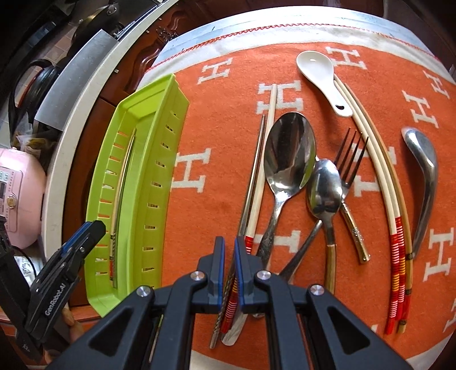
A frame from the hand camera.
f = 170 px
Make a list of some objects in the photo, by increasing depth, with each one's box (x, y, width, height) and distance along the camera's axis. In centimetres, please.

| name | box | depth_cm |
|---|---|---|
| large metal spoon | [307, 159, 36, 135] | 10.8 |
| metal fork | [279, 128, 91, 153] | 11.3 |
| large metal spoon | [256, 112, 60, 157] | 11.7 |
| wooden chopstick | [220, 84, 57, 251] | 11.7 |
| white ceramic spoon | [296, 51, 57, 66] | 12.7 |
| green plastic basket | [85, 74, 104, 242] | 18.0 |

